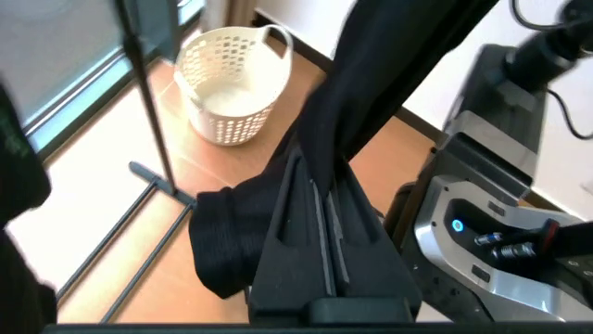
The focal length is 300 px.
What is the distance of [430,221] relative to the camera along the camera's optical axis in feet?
1.33

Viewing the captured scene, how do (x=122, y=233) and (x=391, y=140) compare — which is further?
(x=391, y=140)

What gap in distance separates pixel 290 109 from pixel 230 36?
0.45 m

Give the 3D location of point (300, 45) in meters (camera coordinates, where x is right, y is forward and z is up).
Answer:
(0.037, 1.605, 0.642)

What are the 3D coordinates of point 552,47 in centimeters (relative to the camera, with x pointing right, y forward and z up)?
(42.0, 48.4, 19.1)

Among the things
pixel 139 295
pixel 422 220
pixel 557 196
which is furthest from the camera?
pixel 557 196

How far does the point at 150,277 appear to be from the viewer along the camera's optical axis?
1.06m

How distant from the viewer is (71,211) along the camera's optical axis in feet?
3.48

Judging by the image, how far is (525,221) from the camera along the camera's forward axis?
42.6 cm

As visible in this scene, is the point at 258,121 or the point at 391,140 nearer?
the point at 258,121

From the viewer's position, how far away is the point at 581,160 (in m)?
1.36

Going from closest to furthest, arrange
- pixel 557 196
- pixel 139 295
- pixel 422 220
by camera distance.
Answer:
pixel 422 220 → pixel 139 295 → pixel 557 196

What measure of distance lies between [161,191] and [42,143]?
0.44 metres

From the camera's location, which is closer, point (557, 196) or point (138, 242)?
point (138, 242)

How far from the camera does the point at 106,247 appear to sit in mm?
1053

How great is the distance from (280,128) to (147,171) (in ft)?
1.98

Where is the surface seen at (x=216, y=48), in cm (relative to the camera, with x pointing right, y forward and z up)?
(-31.5, 122.4, 47.9)

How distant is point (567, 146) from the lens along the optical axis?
1340 millimetres

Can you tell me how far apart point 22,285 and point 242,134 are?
0.89 m

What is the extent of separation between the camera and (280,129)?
143.0cm

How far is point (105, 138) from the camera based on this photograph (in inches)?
46.84

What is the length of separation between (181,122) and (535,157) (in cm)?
121.9

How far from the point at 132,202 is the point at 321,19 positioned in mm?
1170
